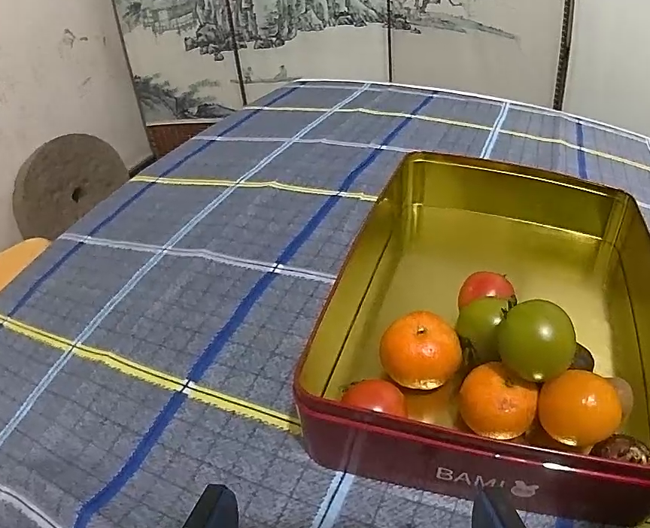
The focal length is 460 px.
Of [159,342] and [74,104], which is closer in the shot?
[159,342]

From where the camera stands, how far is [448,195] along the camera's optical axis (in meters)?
0.353

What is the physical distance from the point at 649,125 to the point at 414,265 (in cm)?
82.5

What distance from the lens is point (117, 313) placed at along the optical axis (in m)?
0.304

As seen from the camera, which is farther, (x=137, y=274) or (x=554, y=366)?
(x=137, y=274)

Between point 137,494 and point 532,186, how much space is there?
1.079ft

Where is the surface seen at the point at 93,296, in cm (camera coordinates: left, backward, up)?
(17.8, -32.4, -1.7)

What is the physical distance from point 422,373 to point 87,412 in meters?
0.191

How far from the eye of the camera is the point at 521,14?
2.700ft

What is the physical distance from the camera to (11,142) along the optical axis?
1262 millimetres

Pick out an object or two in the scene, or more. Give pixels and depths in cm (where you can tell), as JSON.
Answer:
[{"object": "table", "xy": [171, 315], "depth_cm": 29.4}, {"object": "red tin", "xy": [502, 480]}]

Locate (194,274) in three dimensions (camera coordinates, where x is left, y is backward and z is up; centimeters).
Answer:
(9.4, -32.7, -0.5)

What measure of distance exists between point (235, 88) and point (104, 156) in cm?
53.2

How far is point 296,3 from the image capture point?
1182mm

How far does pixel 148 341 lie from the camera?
27.6 centimetres

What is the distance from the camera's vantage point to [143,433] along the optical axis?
221mm

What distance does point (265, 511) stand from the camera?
181 millimetres
